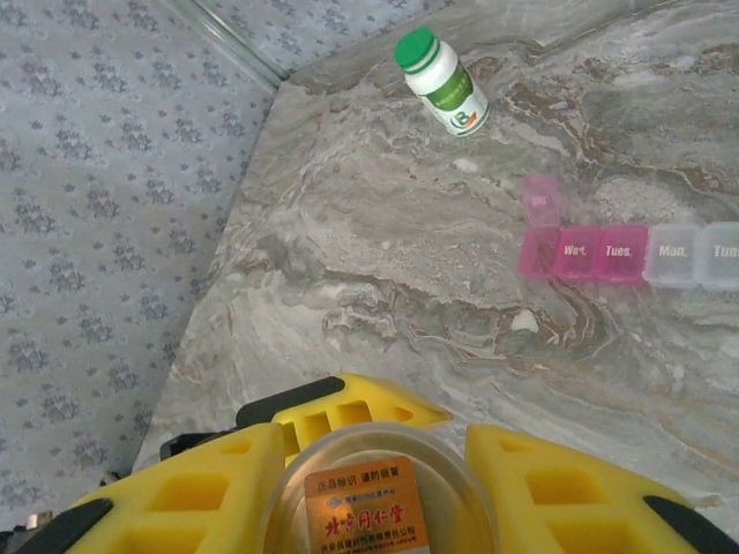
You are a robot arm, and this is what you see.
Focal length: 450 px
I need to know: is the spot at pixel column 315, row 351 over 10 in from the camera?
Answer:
yes
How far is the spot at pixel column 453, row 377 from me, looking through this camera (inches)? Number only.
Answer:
14.5
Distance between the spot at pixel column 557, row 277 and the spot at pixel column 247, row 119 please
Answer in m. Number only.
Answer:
0.676
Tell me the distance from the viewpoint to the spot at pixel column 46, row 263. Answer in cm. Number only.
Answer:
61.3
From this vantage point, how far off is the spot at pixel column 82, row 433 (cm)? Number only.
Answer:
65.3
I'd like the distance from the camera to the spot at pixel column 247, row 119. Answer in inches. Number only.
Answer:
32.6
